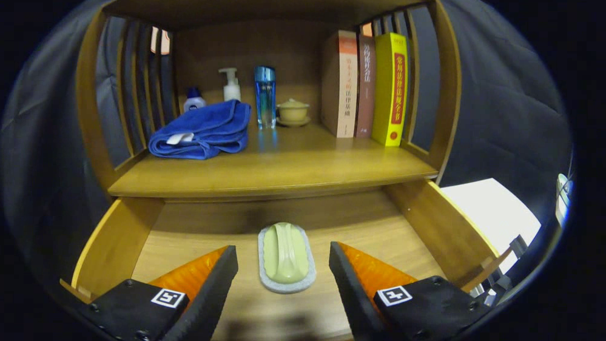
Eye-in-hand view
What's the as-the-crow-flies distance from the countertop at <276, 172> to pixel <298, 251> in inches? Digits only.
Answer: 5.1
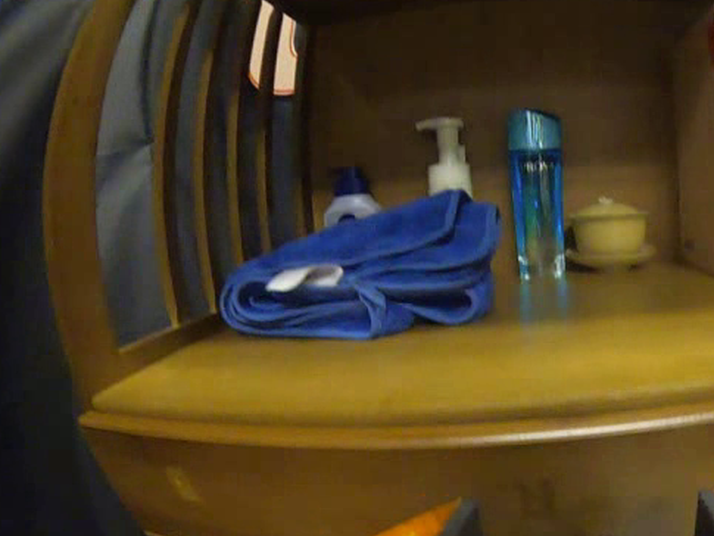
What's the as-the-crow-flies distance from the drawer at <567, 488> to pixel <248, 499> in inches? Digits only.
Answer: 5.7
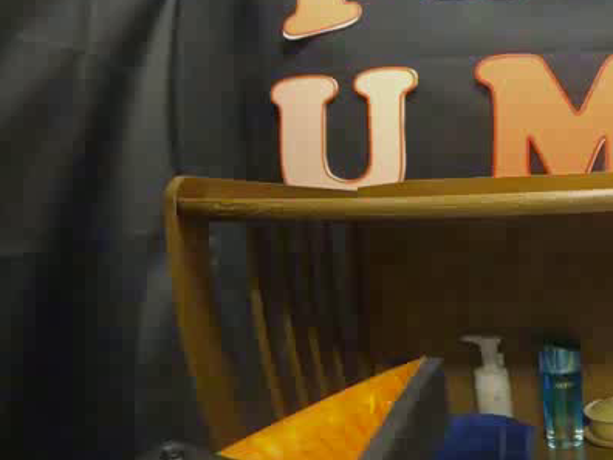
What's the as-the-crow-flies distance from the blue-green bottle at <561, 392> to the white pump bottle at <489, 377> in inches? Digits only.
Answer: 3.6
